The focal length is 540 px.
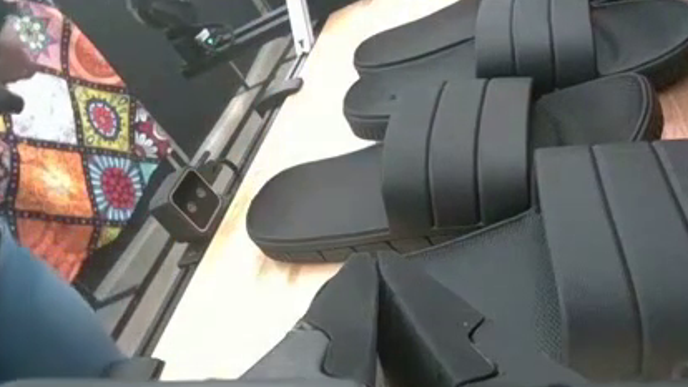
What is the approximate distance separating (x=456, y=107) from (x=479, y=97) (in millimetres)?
15

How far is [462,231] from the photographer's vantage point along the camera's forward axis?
0.273m

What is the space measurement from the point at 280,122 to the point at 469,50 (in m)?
0.216

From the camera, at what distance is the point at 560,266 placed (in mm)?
187

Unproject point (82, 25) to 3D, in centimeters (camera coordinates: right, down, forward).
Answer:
(-119.3, -76.5, 237.5)

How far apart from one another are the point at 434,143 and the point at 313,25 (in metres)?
0.505

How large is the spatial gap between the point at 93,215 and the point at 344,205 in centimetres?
212.6

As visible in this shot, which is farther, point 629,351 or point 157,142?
point 157,142

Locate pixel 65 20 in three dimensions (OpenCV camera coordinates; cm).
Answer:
(-123.3, -76.5, 230.3)

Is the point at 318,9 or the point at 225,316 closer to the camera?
the point at 225,316

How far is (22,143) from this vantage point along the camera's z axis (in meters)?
1.992

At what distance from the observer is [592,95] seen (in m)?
0.301

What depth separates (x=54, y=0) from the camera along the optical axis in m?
2.273

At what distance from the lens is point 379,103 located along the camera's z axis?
1.375ft

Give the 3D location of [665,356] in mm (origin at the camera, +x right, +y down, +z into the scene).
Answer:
(99, 50, 171)

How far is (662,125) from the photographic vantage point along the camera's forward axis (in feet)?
0.903

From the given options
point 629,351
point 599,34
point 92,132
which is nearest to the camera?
point 629,351

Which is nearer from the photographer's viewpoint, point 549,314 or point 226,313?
point 549,314

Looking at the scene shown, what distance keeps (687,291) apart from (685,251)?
1.4 cm

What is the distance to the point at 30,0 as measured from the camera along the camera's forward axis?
2176 millimetres

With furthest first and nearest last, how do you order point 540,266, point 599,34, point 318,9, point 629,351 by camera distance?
point 318,9, point 599,34, point 540,266, point 629,351

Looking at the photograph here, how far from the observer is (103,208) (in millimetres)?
2253

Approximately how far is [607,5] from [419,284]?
35.4 cm
